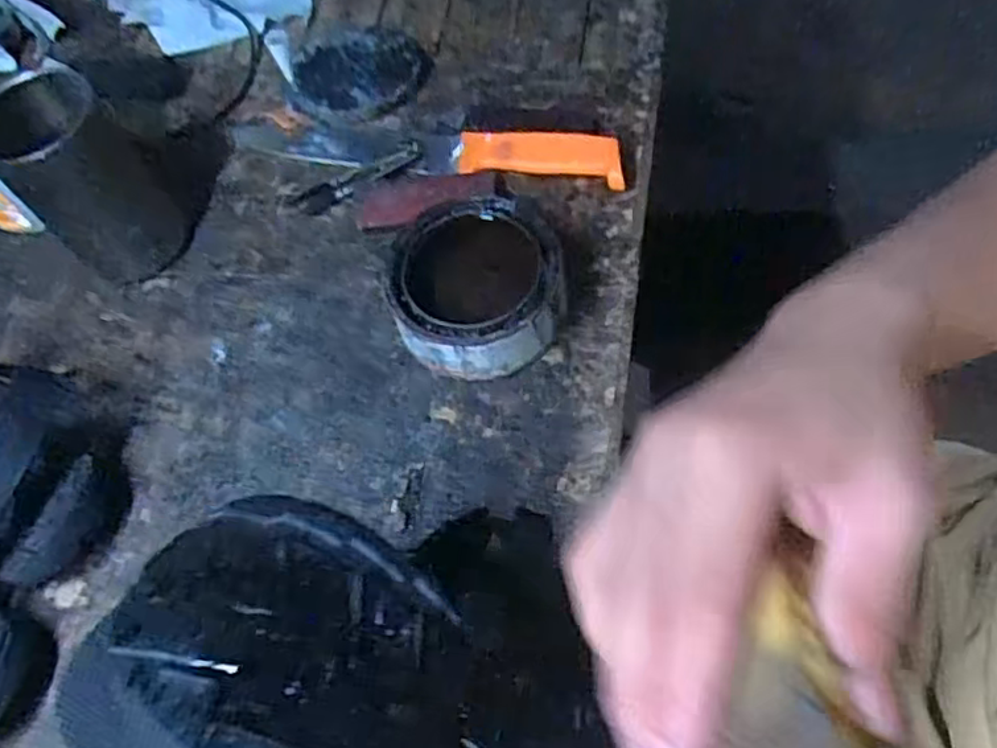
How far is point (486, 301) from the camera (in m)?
0.471
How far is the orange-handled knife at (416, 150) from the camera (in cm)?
56.5
